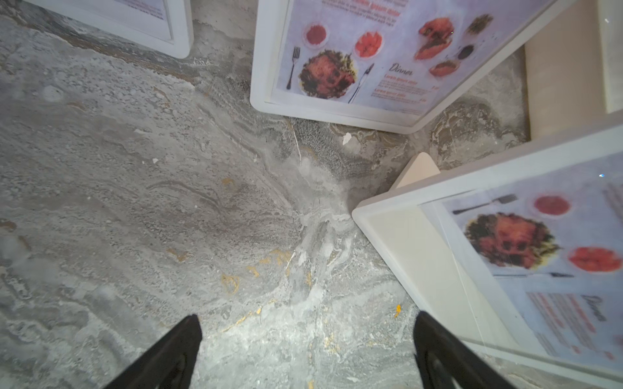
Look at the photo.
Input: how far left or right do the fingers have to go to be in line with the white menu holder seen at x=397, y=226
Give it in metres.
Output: 0.072 to the right
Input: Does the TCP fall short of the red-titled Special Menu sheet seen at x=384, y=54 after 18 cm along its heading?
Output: no
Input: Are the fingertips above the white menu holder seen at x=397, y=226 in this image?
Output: no
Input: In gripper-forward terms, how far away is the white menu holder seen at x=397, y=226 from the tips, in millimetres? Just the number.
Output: 82
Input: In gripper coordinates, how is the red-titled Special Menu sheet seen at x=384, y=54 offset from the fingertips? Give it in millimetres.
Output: 50 to the right; 102 up; 102 forward
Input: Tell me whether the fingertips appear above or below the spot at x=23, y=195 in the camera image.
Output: below
